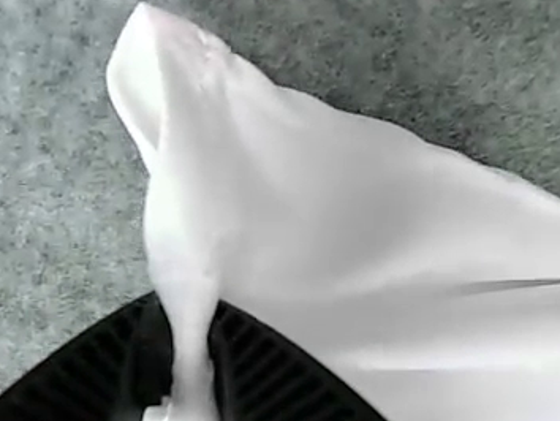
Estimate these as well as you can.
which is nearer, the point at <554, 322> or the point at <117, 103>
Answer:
the point at <117, 103>
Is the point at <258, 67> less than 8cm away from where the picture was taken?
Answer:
nope
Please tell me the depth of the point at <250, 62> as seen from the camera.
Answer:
roughly 14.5cm
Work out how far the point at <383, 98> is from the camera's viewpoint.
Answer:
roughly 15.9cm
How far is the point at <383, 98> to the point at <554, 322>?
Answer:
roughly 6.7cm
